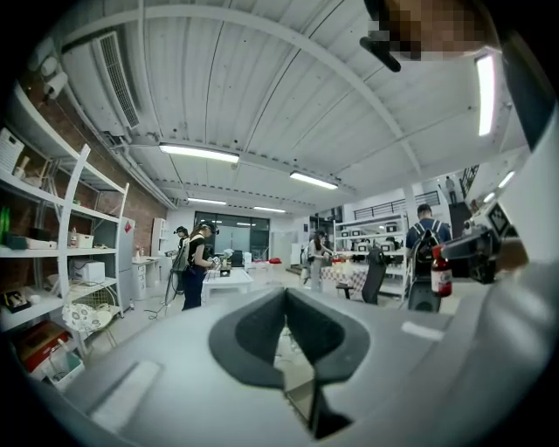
1. Along the viewing direction, how far away is point (292, 175)? Give it in meters.
Depth: 2.35 metres.
2. If I'm looking through this camera, how far away is point (286, 279)? Give it in meters.
Looks like 4.18 metres.
3. Is the separation between point (270, 209) and the camera under 3 metres? Return a boolean.
false
4. Give me the range from the camera to point (284, 103). Give it in meters.
I'd estimate 1.28 metres.
